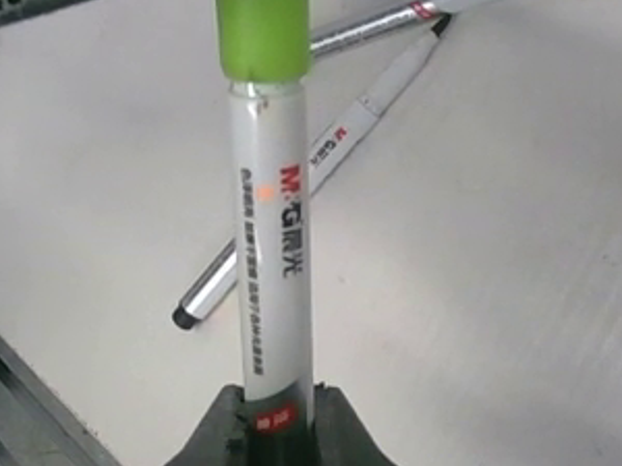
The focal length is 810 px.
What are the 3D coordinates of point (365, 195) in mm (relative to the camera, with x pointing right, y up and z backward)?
(17, 11, -255)

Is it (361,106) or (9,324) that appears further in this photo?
(9,324)

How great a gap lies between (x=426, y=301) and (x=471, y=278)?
0.051 ft

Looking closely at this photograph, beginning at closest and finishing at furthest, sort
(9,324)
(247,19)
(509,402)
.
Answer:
1. (247,19)
2. (509,402)
3. (9,324)

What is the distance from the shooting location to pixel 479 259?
0.751ft

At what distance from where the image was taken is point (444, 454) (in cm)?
22.3

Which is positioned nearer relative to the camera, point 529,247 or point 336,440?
point 336,440

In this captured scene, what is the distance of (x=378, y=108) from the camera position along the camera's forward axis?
0.833ft

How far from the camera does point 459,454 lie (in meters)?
0.221

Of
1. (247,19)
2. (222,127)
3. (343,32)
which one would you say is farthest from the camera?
(222,127)

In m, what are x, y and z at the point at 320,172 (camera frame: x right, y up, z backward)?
(0.003, 0.019, -0.262)

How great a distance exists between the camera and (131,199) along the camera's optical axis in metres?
0.320

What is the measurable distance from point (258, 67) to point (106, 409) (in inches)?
9.35

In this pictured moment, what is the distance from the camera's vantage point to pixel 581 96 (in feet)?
0.725

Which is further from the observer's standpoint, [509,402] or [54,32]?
[54,32]

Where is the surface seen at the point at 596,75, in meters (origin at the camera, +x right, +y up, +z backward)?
(0.076, 0.041, -0.220)

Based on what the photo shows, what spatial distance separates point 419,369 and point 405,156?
6.5 centimetres

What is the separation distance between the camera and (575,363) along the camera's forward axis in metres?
0.207

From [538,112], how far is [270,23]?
0.147 m

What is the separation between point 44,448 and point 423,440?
0.584 ft

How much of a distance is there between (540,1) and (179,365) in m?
0.168

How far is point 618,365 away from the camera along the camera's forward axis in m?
0.201

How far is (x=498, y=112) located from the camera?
234mm
